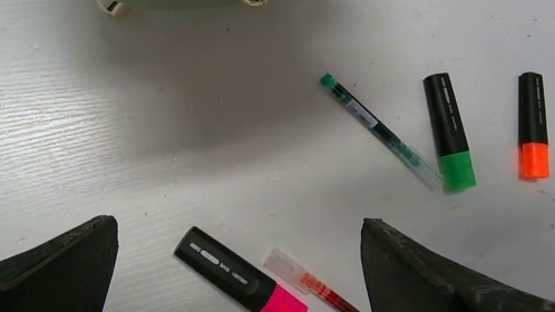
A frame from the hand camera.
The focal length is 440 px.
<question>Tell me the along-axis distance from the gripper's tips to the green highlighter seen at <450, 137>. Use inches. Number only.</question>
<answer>7.4</answer>
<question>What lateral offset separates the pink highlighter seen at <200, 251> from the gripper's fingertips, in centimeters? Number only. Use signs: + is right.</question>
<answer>-3.1</answer>
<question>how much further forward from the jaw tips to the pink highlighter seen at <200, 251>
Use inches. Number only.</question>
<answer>2.7</answer>
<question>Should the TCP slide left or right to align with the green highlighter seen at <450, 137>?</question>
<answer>right</answer>
